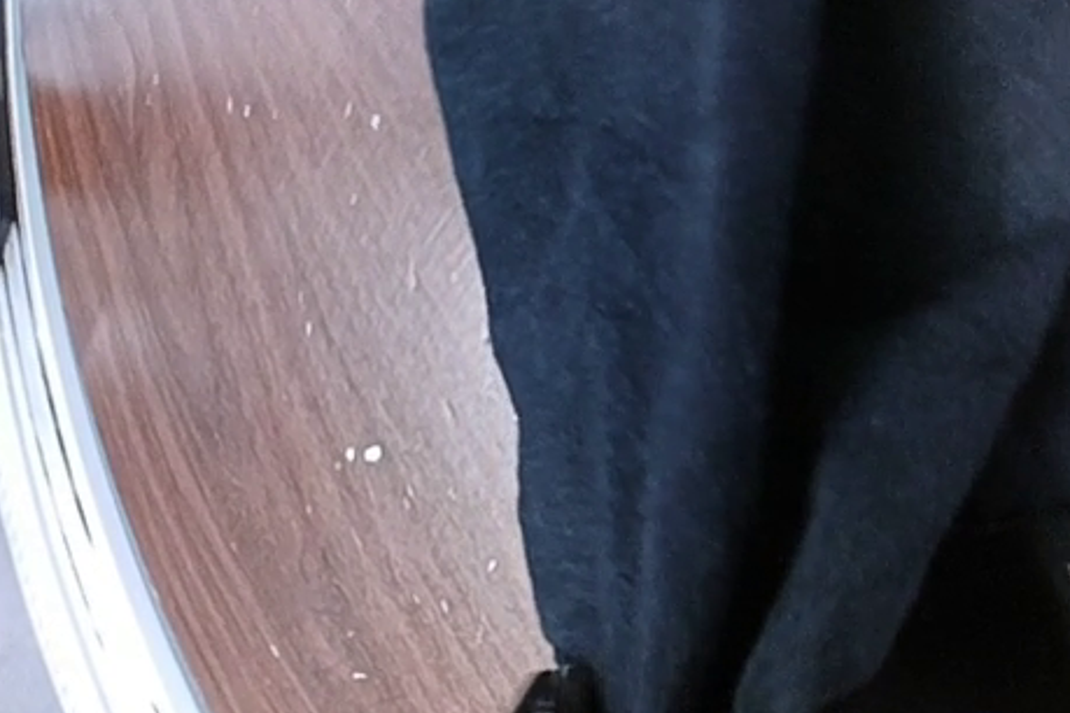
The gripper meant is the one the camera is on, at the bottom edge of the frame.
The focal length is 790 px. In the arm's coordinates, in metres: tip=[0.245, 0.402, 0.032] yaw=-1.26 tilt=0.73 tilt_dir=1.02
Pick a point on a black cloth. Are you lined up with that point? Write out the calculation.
Black cloth: at (914, 350)
Spot straight below the gripper: (663, 704)
Offset right in the picture ≈ 0.030 m
Offset up in the picture ≈ 0.045 m
Picture right, in the arm's axes = (cos(yaw), sin(yaw)) = (cos(-1.26), sin(-1.26)) = (0.306, -0.952)
Picture up, in the arm's axes = (-sin(yaw), cos(yaw)) = (0.952, 0.306)
Move = offset right × picture right + offset up × picture up = 0.030 × (0.306, -0.952) + 0.045 × (0.952, 0.306) = (0.052, -0.015) m
Goal = tip + move = (0.245, 0.402) + (0.052, -0.015) = (0.297, 0.387) m
Distance to move = √(0.052² + (-0.015)²) = 0.054 m
Lined up (within 0.02 m)? 0.054 ≥ 0.02, so no
